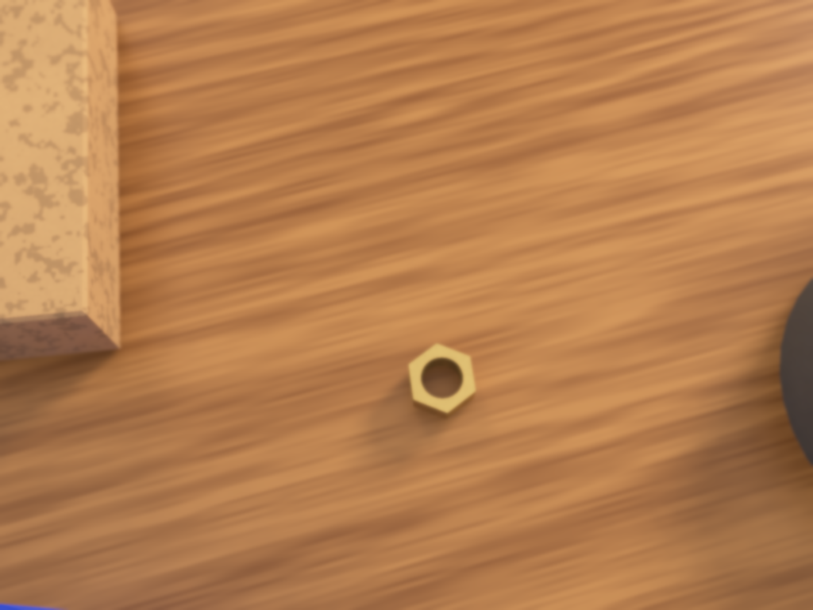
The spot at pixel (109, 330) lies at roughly 8 inches from the camera.
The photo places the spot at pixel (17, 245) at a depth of 8 inches.
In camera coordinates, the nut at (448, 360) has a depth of 8 inches.
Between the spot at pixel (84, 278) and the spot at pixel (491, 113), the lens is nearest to the spot at pixel (84, 278).
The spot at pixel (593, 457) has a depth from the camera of 8 inches.
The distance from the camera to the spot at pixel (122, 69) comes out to 9 inches.
